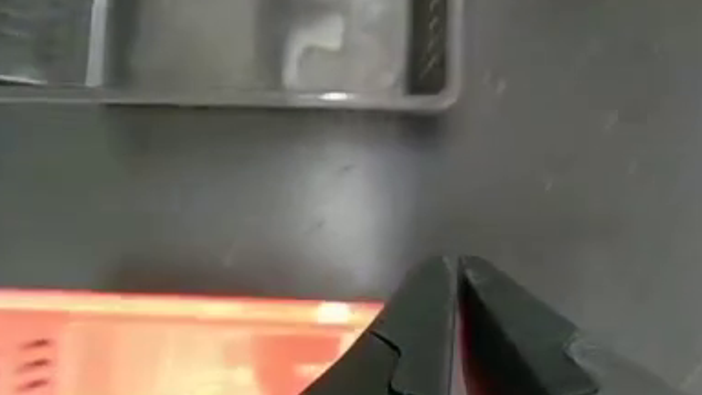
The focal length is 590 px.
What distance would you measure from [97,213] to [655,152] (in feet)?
0.731

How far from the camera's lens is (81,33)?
9.85 inches

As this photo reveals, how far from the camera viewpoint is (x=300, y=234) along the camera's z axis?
237 millimetres

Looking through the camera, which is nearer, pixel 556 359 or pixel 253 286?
pixel 556 359

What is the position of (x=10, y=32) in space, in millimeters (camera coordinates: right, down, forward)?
(-114, -56, 209)

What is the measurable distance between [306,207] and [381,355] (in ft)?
0.559

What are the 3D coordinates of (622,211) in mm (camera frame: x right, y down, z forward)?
(106, 5, 223)

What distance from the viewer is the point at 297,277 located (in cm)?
23.6

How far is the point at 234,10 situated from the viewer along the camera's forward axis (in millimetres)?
249

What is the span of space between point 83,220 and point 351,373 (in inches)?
8.32

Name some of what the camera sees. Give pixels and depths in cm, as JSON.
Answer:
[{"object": "near-centre red basket", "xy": [141, 355], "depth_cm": 23.8}]

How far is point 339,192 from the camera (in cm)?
23.7

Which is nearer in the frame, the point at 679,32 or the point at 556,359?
the point at 556,359

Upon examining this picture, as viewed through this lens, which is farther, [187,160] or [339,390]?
[187,160]

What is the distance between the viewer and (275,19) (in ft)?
0.811

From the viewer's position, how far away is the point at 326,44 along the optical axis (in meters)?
0.243

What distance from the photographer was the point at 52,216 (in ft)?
0.819

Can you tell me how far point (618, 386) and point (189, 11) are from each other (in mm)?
234
